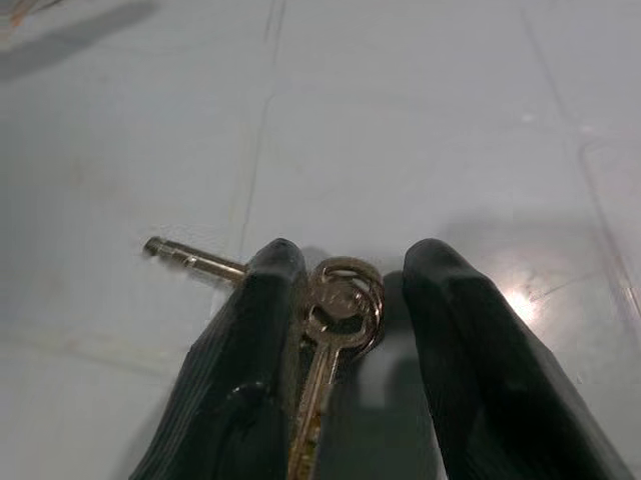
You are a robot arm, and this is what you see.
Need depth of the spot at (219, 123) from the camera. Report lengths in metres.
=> Around 0.142 m
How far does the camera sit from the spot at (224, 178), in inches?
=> Around 5.2 in
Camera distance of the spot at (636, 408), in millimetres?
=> Around 95 mm
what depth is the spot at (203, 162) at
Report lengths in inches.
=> Around 5.3 in
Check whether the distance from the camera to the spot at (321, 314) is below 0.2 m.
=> Yes
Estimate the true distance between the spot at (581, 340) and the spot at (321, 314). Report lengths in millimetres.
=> Around 67 mm
